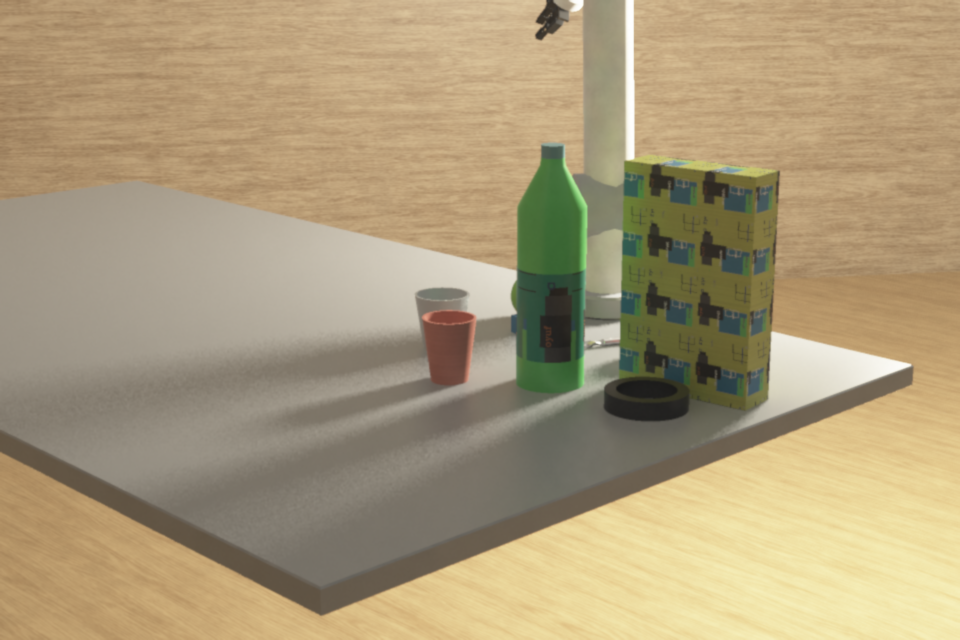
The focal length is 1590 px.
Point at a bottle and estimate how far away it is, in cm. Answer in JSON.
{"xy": [551, 279], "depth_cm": 197.9}
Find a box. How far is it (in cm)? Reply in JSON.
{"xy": [699, 276], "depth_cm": 195.1}
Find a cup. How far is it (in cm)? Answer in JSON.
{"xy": [449, 345], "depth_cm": 202.8}
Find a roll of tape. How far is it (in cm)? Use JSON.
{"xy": [652, 409], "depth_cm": 190.8}
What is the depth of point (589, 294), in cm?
236.5
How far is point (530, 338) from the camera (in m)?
2.009
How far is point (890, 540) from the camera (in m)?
3.454
